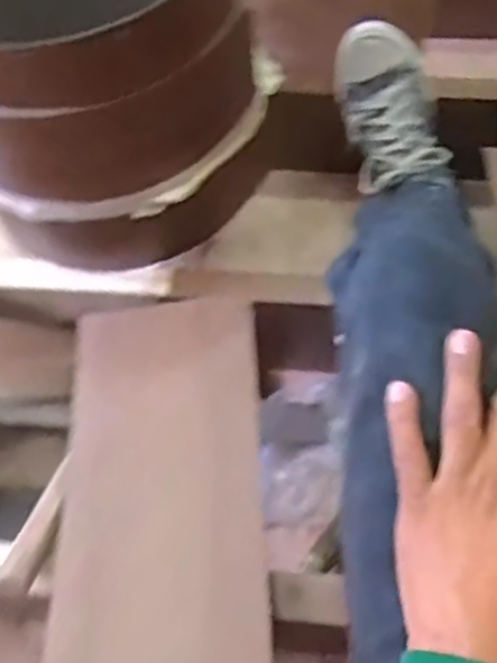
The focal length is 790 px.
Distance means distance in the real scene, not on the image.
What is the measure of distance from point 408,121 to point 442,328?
1.538 ft

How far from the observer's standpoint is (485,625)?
36.1cm

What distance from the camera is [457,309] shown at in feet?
1.542

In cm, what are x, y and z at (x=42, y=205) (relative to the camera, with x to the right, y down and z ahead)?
(-19.4, -11.9, 74.5)

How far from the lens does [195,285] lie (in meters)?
0.807

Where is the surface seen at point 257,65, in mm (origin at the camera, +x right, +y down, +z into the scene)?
(9, -268, 773)

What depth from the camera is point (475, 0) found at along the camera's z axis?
3.538ft

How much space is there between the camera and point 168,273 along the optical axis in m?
0.817

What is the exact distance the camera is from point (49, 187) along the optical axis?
0.694 metres

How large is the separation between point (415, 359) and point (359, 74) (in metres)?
0.520

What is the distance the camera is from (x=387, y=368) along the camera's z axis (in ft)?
1.501

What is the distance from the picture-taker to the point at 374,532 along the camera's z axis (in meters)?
0.458

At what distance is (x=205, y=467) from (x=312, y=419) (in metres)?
0.163

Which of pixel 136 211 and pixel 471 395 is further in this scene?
pixel 136 211

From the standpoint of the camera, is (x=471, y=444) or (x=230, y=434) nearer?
(x=471, y=444)

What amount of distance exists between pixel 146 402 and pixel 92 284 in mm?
148

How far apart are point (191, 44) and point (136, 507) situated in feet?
1.335

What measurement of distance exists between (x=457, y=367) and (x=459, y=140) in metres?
0.567

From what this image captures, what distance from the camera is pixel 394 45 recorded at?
838 mm

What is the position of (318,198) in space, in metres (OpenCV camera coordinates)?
(0.090, -0.174, 1.004)
